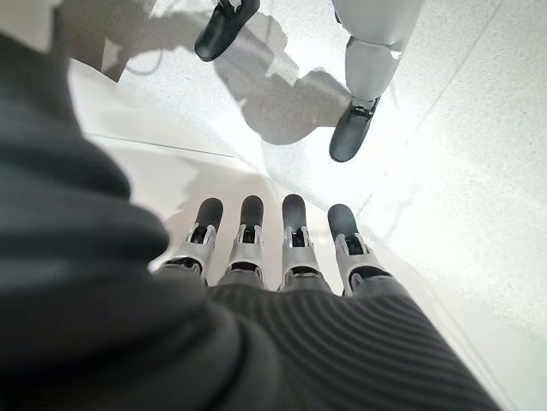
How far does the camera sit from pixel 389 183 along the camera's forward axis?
577 millimetres

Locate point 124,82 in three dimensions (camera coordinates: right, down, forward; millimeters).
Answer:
(-373, -308, 620)

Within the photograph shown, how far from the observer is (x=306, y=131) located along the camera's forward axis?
1.913 feet

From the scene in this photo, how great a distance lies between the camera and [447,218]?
57.1 centimetres

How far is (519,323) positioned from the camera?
1.878ft

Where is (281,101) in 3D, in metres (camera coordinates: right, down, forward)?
(0.016, -0.229, 0.581)

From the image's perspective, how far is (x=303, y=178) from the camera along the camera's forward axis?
597mm

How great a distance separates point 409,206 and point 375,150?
0.139m

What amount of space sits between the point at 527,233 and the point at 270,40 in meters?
0.661

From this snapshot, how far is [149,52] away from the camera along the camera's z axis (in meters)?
0.605

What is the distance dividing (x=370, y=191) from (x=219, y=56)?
1.497 feet

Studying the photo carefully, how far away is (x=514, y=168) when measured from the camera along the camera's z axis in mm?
543

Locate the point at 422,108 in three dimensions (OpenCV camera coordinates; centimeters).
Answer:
(29.9, -19.5, 55.2)

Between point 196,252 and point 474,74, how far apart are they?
2.161ft

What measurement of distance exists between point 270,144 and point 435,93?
34.4cm

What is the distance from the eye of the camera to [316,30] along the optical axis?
55.7 cm

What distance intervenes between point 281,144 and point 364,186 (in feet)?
0.671

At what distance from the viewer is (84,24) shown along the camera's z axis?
0.616 m
